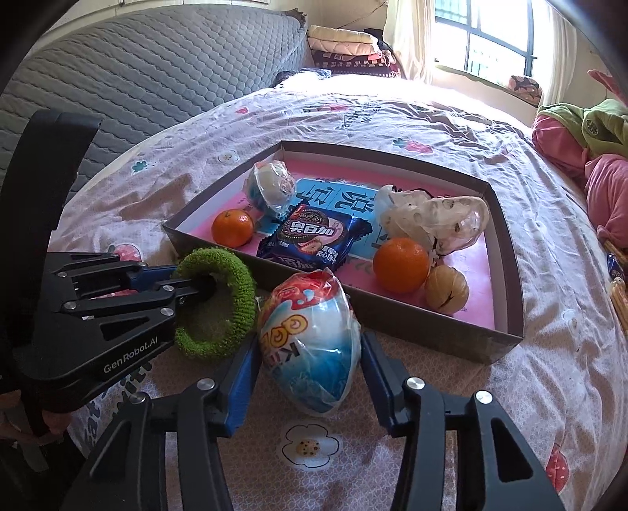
Q1. i need the depth for the point at (394, 127)
Options: 0.051 m | 0.205 m | 0.102 m | 0.414 m
A1. 0.414 m

Q2. i need the depth for the point at (302, 397)
Options: 0.091 m | 0.023 m | 0.046 m
A2. 0.091 m

Q3. i need the depth for the point at (329, 190)
Options: 0.150 m | 0.266 m
A3. 0.266 m

Q4. i need the depth for the point at (300, 110)
Options: 0.849 m | 1.479 m | 2.574 m | 0.488 m
A4. 0.488 m

